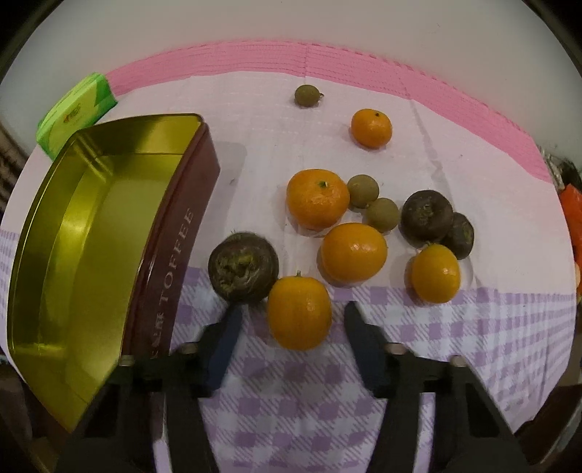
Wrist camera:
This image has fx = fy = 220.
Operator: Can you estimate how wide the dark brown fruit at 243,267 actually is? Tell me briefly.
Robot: In reality, the dark brown fruit at 243,267 is 0.040 m wide.
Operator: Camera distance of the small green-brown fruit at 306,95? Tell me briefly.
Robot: The z-distance from the camera to the small green-brown fruit at 306,95 is 0.186 m.
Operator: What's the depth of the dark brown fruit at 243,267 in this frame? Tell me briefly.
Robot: Looking through the camera, the dark brown fruit at 243,267 is about 0.117 m away.
